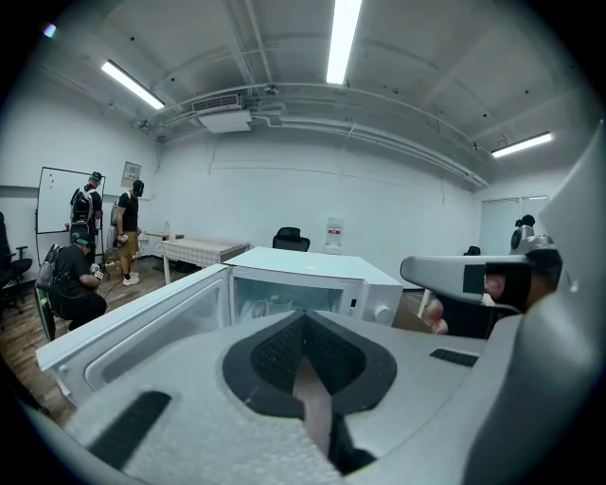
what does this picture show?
a gripper is in front of a white microwave with its door open, in a white-walled room with a few people off to the left.
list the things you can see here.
a gripper, an open microwave, a table with a checkered cloth, black office chairs, a whiteboard, three people, part of a hand, and ceiling lights.
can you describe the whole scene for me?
it's a wide fisheye view of a room with white walls, a wood-look floor and long ceiling lights. a grey and black gripper fills the foreground, with an open white microwave just past it. on the left, three people in dark tops are near a whiteboard, one of them crouched or sitting low, and there's a table with a checkered cloth behind the microwave.
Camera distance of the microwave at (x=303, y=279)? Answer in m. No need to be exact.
0.3 metres
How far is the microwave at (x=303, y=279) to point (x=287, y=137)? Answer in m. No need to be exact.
2.9 metres
